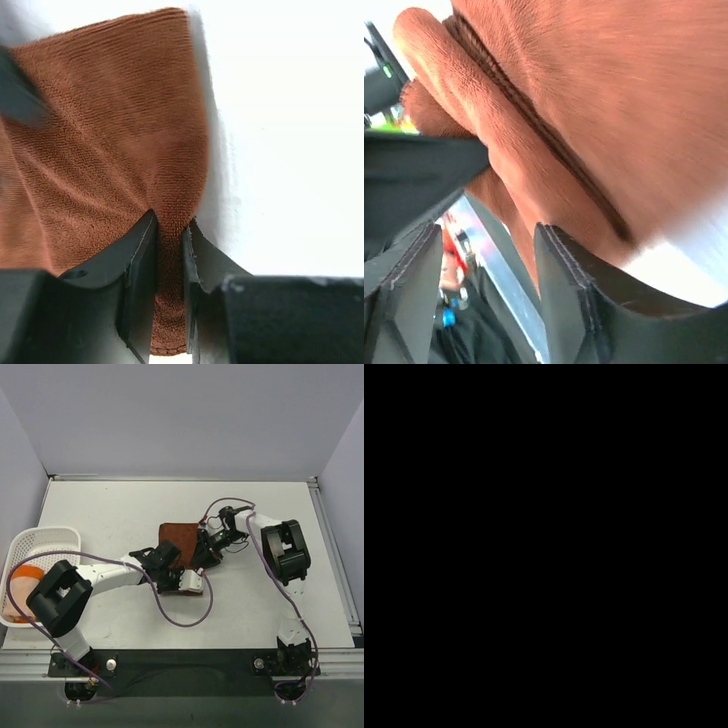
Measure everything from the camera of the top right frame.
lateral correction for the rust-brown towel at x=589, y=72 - Right.
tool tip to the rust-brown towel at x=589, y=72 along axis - 1.4 cm.
